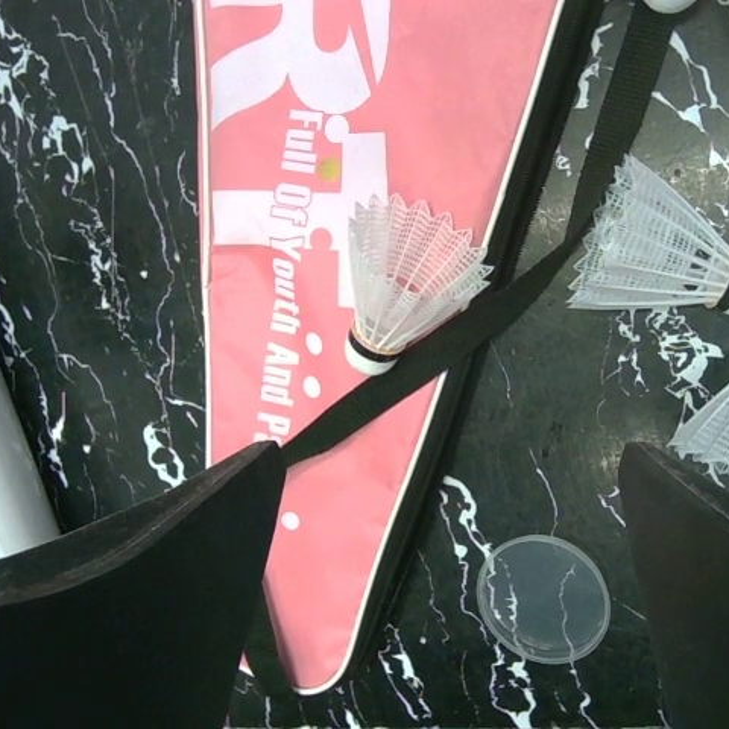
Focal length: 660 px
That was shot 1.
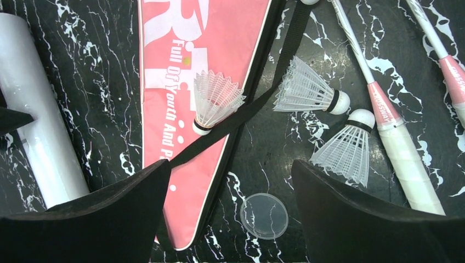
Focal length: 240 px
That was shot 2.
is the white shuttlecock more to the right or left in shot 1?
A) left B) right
B
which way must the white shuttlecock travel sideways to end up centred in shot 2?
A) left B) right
A
